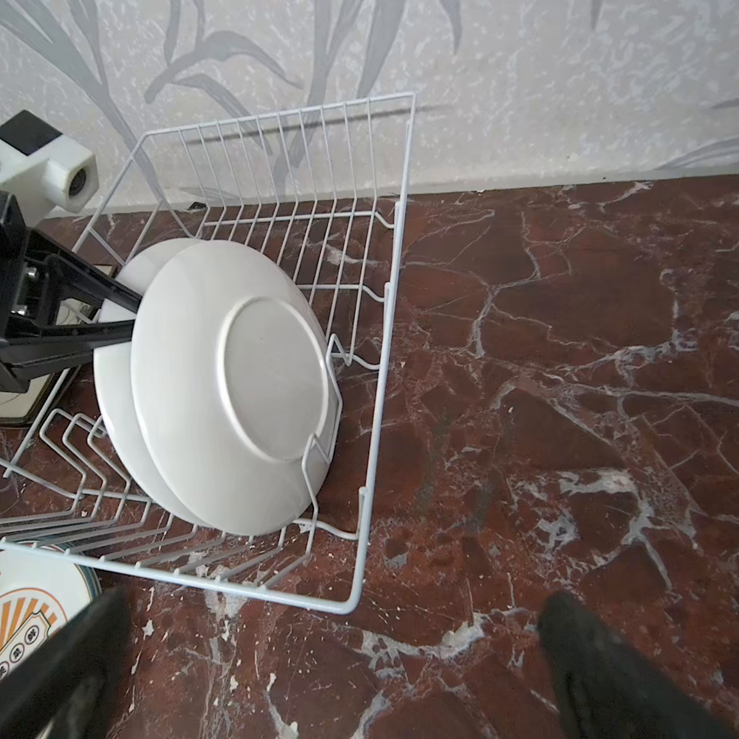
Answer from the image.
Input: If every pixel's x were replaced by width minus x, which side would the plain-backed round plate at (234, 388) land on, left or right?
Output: right
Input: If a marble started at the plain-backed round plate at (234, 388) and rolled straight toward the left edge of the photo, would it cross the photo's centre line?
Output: no
